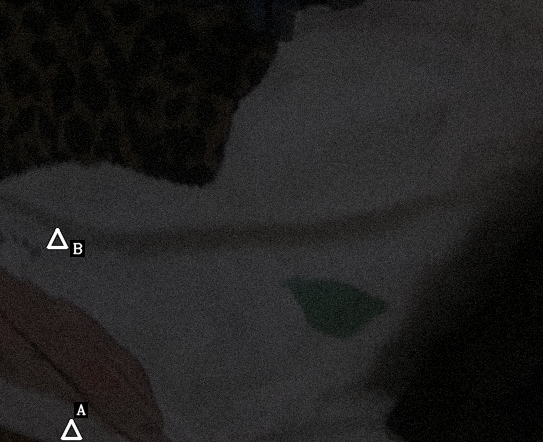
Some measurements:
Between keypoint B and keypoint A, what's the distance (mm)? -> Best guess: 265 mm.
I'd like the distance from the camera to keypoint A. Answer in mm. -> I'd say 397 mm.
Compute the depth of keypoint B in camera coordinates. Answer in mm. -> Roughly 243 mm from the viewpoint.
